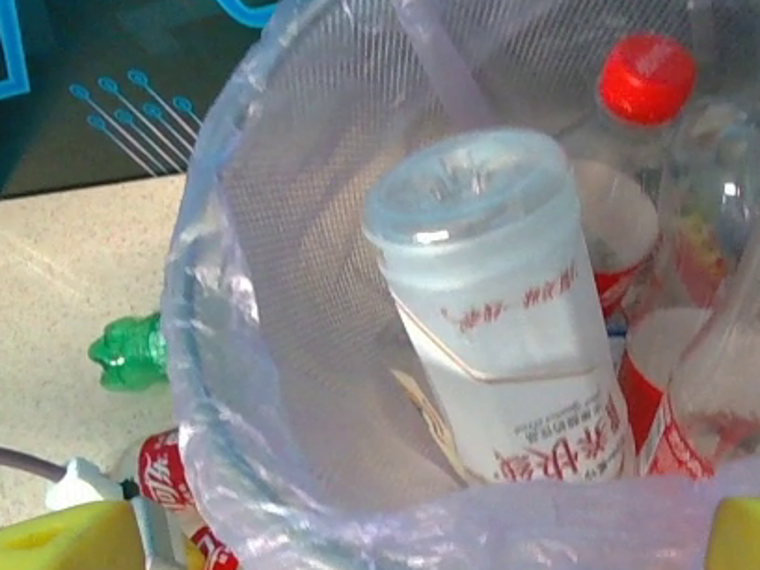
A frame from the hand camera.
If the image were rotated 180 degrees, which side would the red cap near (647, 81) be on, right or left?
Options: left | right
left
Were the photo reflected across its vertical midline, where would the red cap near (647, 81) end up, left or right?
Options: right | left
left
